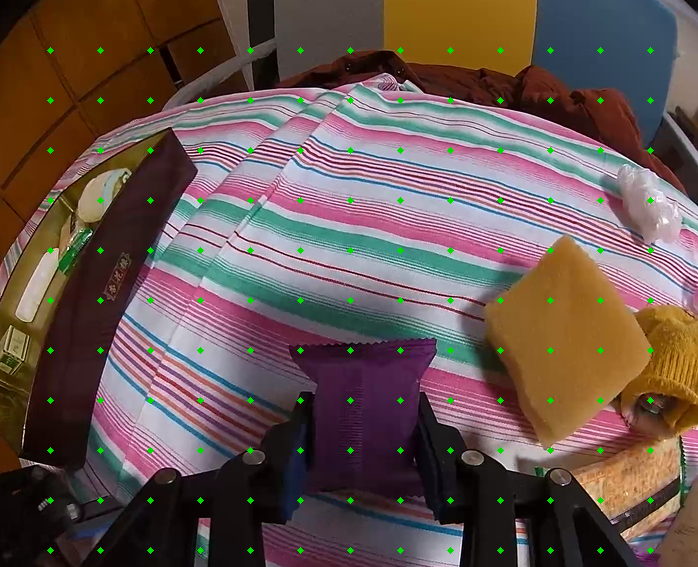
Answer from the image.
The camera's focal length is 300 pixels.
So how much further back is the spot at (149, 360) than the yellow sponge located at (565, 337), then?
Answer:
Just about 0.059 m.
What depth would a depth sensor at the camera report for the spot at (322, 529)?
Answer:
Maybe 0.095 m.
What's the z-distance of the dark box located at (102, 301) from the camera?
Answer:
The dark box located at (102, 301) sits about 0.154 m away.
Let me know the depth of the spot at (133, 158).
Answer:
Around 0.234 m.
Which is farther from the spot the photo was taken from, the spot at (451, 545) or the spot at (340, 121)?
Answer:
Farther: the spot at (340, 121)
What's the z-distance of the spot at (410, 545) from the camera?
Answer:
Its depth is about 0.087 m.
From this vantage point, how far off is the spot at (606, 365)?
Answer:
I'd say 0.075 m.
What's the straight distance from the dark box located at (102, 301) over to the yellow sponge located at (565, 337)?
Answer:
Roughly 0.254 m.
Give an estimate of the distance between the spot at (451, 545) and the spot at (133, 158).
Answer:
Just about 0.388 m.
